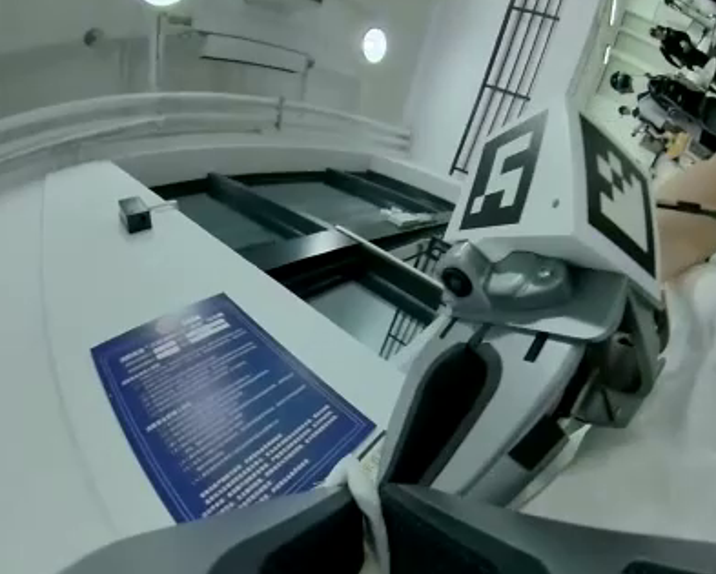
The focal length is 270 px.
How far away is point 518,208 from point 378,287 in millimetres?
1547

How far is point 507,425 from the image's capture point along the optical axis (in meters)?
0.10

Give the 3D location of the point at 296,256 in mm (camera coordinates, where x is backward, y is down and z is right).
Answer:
(-1391, -159, -308)

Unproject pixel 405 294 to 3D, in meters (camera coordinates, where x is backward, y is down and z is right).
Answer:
(-1.583, 0.038, 0.271)

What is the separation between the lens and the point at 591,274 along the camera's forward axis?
101 mm

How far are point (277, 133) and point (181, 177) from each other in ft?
4.49

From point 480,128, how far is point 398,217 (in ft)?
11.86

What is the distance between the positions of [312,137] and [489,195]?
414.5 centimetres

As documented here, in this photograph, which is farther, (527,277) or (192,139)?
(192,139)

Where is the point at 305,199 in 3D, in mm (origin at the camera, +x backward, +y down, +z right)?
(-3057, -969, -575)

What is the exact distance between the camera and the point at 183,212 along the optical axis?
7.307ft

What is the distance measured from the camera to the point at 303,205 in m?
2.87

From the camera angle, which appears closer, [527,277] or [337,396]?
[527,277]

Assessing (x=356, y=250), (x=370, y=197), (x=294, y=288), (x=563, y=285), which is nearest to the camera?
(x=563, y=285)

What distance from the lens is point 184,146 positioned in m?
2.39

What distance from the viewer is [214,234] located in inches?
78.45

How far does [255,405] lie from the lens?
38.5 cm

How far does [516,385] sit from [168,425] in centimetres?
43.7

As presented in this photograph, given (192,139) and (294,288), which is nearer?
(294,288)

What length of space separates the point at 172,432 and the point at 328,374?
27.0 cm

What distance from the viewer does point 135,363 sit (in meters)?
0.40

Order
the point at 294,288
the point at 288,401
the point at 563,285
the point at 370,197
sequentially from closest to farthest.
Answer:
the point at 563,285, the point at 288,401, the point at 294,288, the point at 370,197

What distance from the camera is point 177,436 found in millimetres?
312
